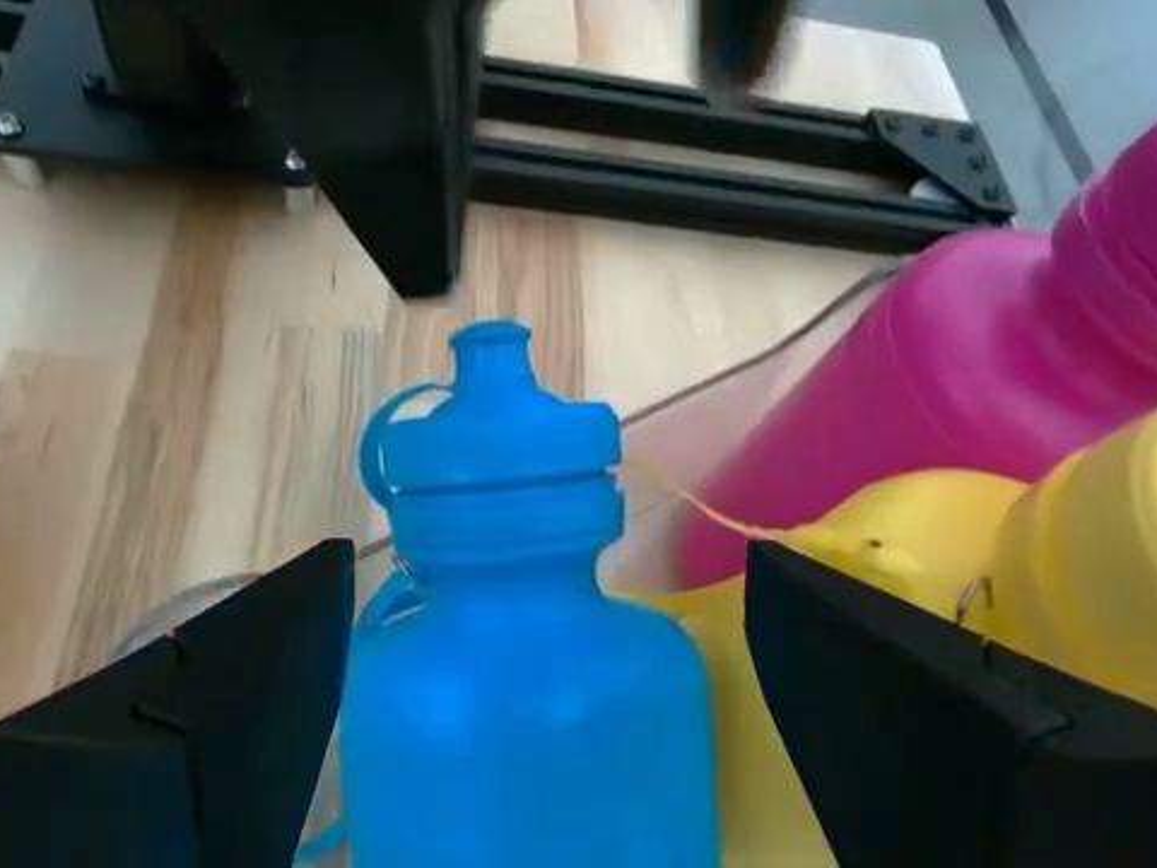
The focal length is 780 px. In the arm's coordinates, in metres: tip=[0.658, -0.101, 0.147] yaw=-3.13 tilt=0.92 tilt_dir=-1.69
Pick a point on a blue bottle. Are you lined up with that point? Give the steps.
Blue bottle: pixel (524, 676)
Where the gripper would land, going straight down: (514, 623)
Offset right in the picture: about 0.001 m
Offset up in the picture: about -0.009 m
Picture right, in the arm's axes = (cos(yaw), sin(yaw)) = (cos(-3.13), sin(-3.13)) = (-1.000, -0.012)
Picture up, in the arm's axes = (-sin(yaw), cos(yaw)) = (0.012, -1.000)
Move = offset right * picture right + offset up * picture up = 0.001 * (-1.000, -0.012) + (-0.009) * (0.012, -1.000) = (-0.001, 0.009) m
Goal = tip + move = (0.658, -0.101) + (-0.001, 0.009) = (0.657, -0.092) m
Distance to move = sqrt((-0.001)^2 + 0.009^2) = 0.009 m
Lined up (within 0.02 m)? 0.009 < 0.02, so yes
